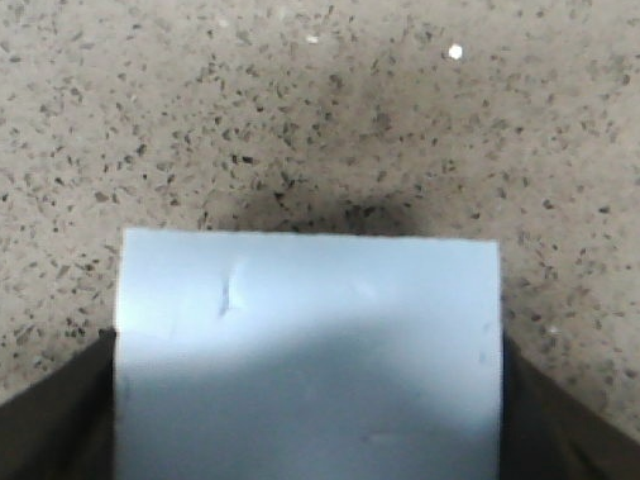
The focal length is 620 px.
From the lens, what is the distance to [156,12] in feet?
0.525

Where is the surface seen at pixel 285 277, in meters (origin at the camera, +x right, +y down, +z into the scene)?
(-0.005, 0.006, 0.094)

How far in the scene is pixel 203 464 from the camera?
0.092 metres

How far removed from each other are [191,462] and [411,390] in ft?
0.112

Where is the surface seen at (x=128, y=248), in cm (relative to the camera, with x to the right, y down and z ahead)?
(-2.9, 0.1, 9.5)

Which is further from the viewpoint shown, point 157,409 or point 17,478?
point 157,409

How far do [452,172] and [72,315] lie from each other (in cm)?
10.1

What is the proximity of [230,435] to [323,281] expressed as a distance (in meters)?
0.026

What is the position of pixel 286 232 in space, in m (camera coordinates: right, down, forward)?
(-0.008, -0.002, 0.155)

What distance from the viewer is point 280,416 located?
3.64 inches

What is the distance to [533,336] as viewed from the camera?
0.154m

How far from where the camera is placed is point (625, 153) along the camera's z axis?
157mm

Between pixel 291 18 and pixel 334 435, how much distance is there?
0.359 ft

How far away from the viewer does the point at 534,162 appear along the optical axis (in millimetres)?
157

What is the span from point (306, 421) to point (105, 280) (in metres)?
0.082

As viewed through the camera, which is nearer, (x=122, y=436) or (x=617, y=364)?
(x=122, y=436)

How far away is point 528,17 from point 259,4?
0.227 feet

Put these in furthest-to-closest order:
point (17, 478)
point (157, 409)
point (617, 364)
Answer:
1. point (617, 364)
2. point (157, 409)
3. point (17, 478)

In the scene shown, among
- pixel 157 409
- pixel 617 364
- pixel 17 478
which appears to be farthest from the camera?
pixel 617 364

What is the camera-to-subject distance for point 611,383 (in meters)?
0.153

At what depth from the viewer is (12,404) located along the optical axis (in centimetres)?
8.0

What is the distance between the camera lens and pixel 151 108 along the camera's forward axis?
15.8cm

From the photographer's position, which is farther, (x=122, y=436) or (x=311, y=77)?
(x=311, y=77)
